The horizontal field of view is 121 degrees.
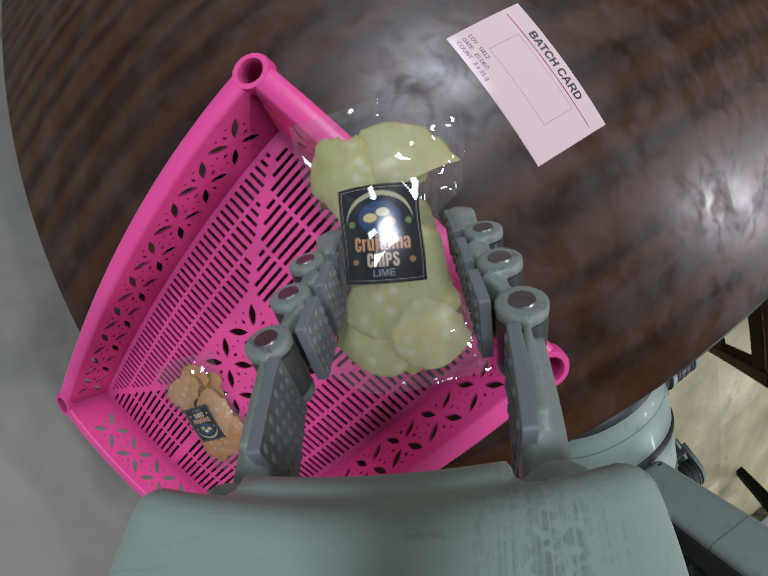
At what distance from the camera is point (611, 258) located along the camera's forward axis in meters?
0.265

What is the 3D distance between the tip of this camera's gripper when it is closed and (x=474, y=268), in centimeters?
4.0

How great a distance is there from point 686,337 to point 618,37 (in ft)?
0.954

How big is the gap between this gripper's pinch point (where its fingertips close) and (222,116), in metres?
0.172

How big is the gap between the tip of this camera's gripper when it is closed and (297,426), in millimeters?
81

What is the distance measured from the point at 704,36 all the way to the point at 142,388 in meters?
0.718

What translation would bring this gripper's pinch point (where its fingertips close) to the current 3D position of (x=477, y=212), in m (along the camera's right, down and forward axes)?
(0.066, -0.047, 0.120)

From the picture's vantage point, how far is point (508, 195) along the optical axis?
26.4 cm

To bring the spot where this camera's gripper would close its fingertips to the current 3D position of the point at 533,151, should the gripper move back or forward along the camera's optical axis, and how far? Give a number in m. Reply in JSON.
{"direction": "forward", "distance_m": 0.104}

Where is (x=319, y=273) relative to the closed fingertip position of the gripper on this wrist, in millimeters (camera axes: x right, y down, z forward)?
(-29, 6, -19)

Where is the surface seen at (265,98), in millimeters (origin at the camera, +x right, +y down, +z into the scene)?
(-80, -127, 212)

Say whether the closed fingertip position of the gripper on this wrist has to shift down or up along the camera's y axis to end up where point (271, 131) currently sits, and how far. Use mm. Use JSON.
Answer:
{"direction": "up", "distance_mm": 112}

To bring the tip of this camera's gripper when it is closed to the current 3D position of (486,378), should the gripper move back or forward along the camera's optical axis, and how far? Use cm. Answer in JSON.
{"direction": "forward", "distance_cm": 11.4}

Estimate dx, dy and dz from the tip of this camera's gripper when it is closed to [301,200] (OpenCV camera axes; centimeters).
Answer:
(-7.1, -5.7, 12.6)

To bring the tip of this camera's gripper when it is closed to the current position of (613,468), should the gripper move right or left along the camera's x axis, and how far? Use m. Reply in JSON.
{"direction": "right", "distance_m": 0.024}

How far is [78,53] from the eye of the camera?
0.264 meters

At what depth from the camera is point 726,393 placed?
1.023 meters

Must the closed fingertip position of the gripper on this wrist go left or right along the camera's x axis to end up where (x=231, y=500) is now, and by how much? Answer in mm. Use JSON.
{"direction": "left", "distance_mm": 29}

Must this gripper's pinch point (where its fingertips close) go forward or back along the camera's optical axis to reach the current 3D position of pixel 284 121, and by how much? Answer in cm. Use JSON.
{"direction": "forward", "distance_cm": 7.8}

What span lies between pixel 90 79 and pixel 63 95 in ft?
0.192
